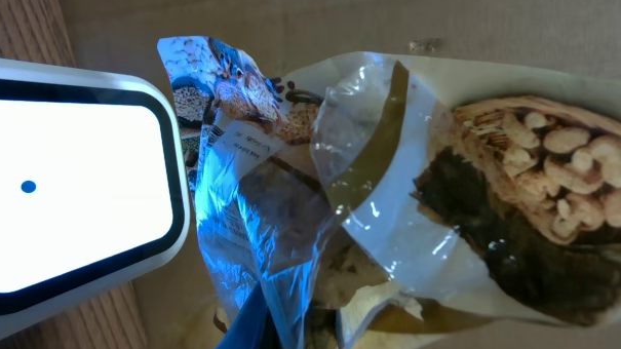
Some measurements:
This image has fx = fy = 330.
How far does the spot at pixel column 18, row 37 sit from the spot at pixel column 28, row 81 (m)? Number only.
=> 0.108
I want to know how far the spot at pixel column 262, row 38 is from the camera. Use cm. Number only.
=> 21.6
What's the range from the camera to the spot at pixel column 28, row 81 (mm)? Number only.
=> 111
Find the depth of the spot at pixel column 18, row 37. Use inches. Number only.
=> 7.2
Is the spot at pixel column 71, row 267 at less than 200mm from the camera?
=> yes
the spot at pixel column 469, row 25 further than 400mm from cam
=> no
